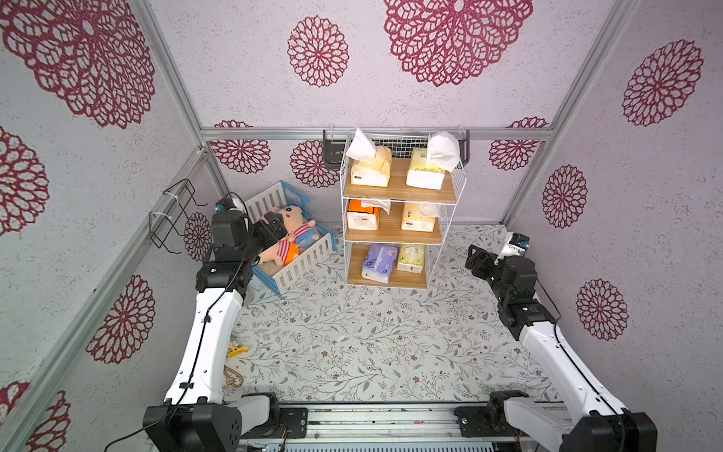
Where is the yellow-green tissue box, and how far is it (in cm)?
(428, 166), 71.7 cm
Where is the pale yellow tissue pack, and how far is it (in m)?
(421, 217), 0.837 m
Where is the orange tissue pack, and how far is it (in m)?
(362, 214), 0.831 m
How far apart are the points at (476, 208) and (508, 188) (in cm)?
14.7
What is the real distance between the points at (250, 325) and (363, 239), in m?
0.482
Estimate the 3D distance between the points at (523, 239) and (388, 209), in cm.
36.8
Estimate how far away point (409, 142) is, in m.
0.911
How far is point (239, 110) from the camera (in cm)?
90.8
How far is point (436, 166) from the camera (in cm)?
71.3
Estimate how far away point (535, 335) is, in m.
0.532
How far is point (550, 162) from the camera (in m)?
1.007
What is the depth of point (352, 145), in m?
0.734
